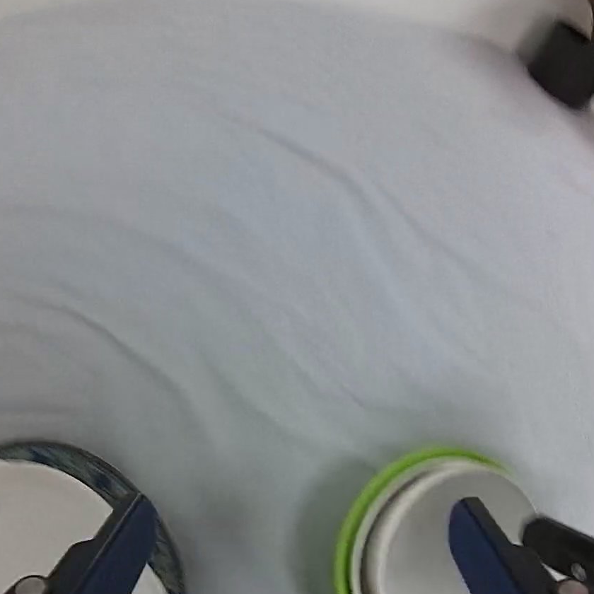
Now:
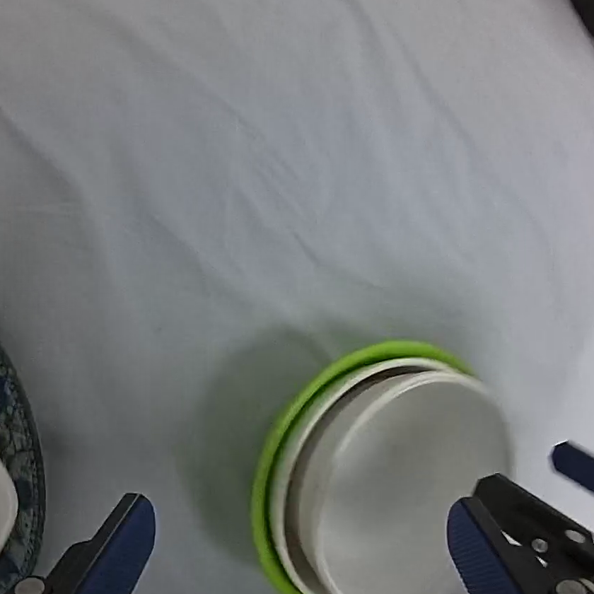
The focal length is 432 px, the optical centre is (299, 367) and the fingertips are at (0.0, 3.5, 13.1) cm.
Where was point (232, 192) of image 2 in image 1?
[291, 369]
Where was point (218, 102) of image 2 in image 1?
[265, 299]
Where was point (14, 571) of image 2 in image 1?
out of view
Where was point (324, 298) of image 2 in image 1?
[377, 432]
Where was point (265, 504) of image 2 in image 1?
[346, 582]
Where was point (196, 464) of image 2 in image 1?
[300, 568]
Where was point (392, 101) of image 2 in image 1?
[395, 255]
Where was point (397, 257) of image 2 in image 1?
[429, 386]
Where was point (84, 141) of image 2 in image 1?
[174, 347]
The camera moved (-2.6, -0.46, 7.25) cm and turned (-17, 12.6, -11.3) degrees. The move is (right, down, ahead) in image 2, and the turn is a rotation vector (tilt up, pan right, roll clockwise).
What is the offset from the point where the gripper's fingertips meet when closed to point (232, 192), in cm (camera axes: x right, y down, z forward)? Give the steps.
Same point in image 1: (291, 369)
Lens distortion: too large to triangulate
Depth by eye ≈ 19.6 cm
Right of the camera ≈ -3.3 cm
Down from the camera ≈ -8.5 cm
Offset = (right, down, depth) - fingertips = (-3.3, -8.5, 19.6) - (0.0, 3.5, 13.1) = (-3.3, -12.0, 6.5) cm
Between the fingers? no
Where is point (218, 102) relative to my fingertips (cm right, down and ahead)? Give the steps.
Same point in image 1: (265, 299)
Lens distortion: too large to triangulate
Depth by eye ≈ 18.8 cm
Right of the camera ≈ -4.1 cm
Down from the camera ≈ -13.5 cm
Offset = (right, down, depth) - fingertips = (-4.1, -13.5, 18.8) - (0.0, 3.5, 13.1) = (-4.1, -17.0, 5.7) cm
Between the fingers? no
